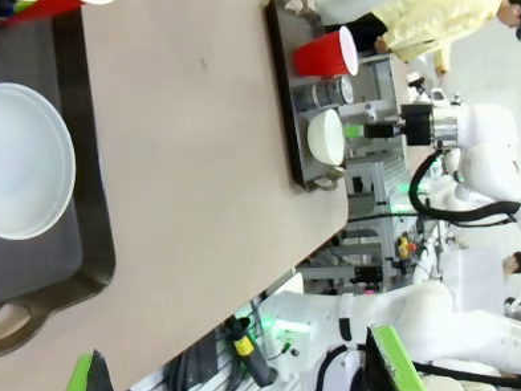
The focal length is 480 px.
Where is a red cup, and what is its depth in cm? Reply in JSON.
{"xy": [330, 56], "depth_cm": 94.4}
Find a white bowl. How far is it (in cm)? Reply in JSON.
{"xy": [7, 162], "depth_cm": 37.2}
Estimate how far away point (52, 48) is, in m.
0.45
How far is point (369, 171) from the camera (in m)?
2.62
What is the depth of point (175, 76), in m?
0.65
